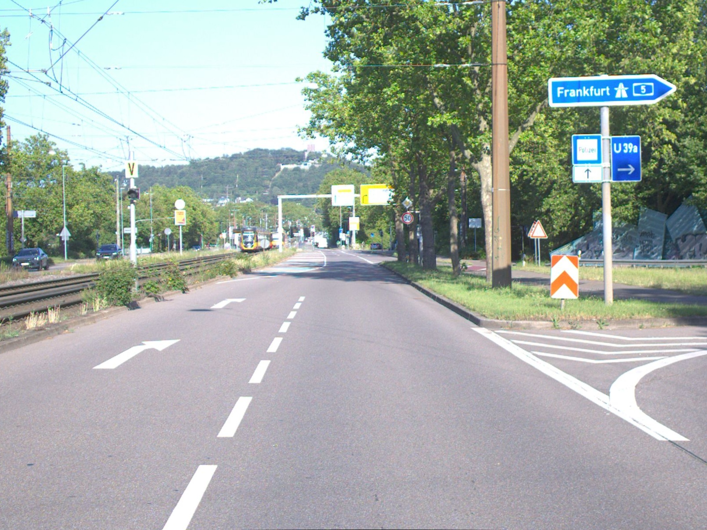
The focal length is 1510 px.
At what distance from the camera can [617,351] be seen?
21.4 m

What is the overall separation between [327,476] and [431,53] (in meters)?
39.9

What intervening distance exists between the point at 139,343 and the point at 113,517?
14.1m

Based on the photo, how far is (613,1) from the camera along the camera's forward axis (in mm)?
45077

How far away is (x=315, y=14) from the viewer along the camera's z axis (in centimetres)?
4801

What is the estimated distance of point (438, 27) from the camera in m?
45.8

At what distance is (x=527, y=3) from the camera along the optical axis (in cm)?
4779

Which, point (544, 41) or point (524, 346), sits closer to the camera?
point (524, 346)

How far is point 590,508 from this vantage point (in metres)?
8.86

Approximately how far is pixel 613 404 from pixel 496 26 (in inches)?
1154

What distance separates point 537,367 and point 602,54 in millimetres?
23457

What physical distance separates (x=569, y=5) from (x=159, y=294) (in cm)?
1455

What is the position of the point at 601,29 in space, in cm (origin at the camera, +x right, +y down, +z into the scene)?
(678, -639, 4133)

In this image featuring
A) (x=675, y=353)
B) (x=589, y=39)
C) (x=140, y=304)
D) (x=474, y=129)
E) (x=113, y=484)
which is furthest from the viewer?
(x=474, y=129)

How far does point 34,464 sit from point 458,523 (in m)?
3.46

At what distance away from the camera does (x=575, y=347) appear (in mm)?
22340

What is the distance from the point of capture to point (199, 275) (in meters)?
43.4

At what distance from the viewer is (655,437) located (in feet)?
39.9

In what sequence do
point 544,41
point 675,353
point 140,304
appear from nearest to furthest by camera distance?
point 675,353 < point 140,304 < point 544,41

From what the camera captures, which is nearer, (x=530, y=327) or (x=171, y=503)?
(x=171, y=503)

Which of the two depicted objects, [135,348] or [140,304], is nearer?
[135,348]

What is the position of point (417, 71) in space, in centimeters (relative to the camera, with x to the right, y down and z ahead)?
(208, -623, 4903)

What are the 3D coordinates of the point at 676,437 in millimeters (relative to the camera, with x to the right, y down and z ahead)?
(2613, 1389, 12234)
